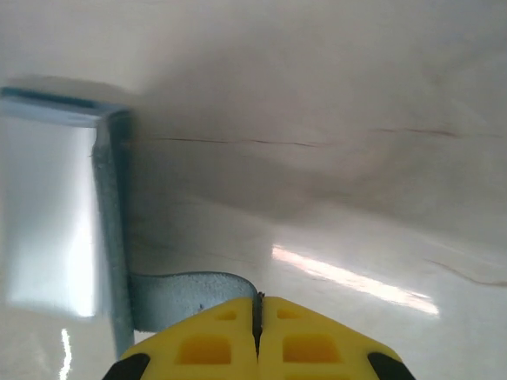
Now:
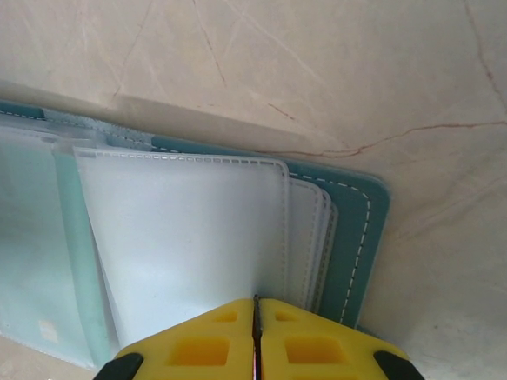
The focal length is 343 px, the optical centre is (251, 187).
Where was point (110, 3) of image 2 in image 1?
[182, 41]
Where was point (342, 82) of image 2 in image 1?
[325, 101]
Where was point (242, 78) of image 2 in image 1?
[264, 95]
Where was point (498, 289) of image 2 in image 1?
[411, 230]
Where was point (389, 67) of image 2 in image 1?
[351, 95]
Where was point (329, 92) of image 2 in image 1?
[317, 107]
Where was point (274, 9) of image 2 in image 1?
[288, 57]
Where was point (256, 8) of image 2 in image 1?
[278, 55]
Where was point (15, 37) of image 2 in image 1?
[104, 56]
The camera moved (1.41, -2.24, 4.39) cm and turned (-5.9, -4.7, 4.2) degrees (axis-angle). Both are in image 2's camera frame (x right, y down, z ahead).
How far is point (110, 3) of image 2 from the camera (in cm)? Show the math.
Same point in image 1: (182, 41)
Lens distortion: small
With the camera's turn undone = (182, 41) rotated by (5.9, 4.7, -4.2) degrees = (196, 5)
Parallax in x = 196 - 110 = 86 px
Pixels from centre = 196 - 251 = -55 px
Depth = (focal length × move right - pixels from centre × move ahead) / parallax = (343 × 1.41 - (-55) × 4.39) / 86 = (483.63 - (-241.45)) / 86 = 725.08 / 86 = 8.4 cm
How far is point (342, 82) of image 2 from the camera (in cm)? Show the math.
Same point in image 1: (325, 101)
Lens distortion: small
With the camera's turn undone = (325, 101) rotated by (5.9, 4.7, -4.2) degrees = (350, 53)
Parallax in y = 53 - 82 = -29 px
Pixels from centre = 53 - 187 = -134 px
Depth = (focal length × move down - pixels from centre × move ahead) / parallax = (343 × (-2.24) - (-134) × 4.39) / (-29) = (-768.32 - (-588.26)) / (-29) = -180.06 / (-29) = 6.2 cm
